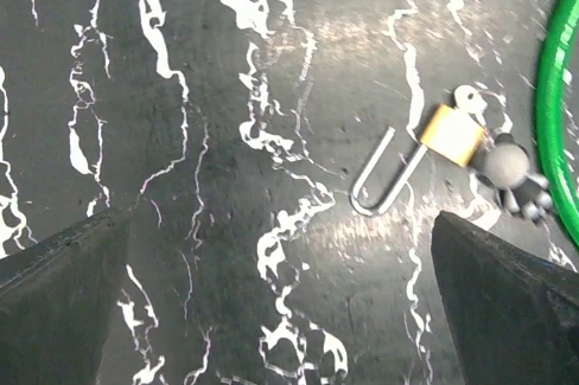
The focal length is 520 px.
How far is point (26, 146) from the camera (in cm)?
29.2
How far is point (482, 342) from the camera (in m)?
0.112
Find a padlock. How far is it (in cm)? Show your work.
Pixel: (453, 134)
Edge pixels: (430, 121), (477, 147)
Span in pixels = √((477 - 430)² + (147 - 121)²) = 54 px
Actual span ≈ 3.1 cm
Distance from the camera = focal length × actual span / span in pixels = 520 × 3.1 / 54 = 29.9 cm
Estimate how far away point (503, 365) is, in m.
0.101
